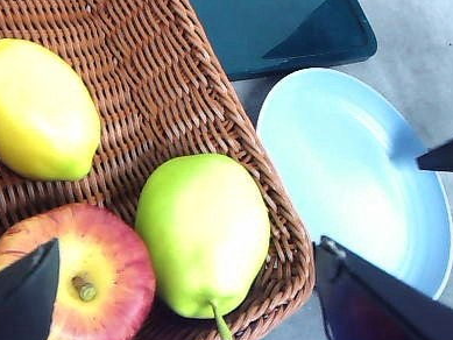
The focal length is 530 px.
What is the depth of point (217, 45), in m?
0.414
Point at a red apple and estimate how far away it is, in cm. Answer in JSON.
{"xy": [82, 287], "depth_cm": 21.3}
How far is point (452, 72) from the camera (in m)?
0.601
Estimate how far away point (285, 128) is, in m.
0.423
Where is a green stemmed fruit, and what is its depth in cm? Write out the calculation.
Pixel: (205, 229)
Opposite edges: (136, 211), (263, 266)
Size in the image = √((263 − 136)² + (266 − 211)²) = 138 px
True size ≈ 6.9 cm
Depth = focal length × true size / size in the image = 530 × 6.9 / 138 = 26.5 cm
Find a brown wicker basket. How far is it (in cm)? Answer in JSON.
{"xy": [157, 79], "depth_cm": 33.5}
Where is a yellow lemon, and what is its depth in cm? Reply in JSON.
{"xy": [33, 107], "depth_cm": 25.2}
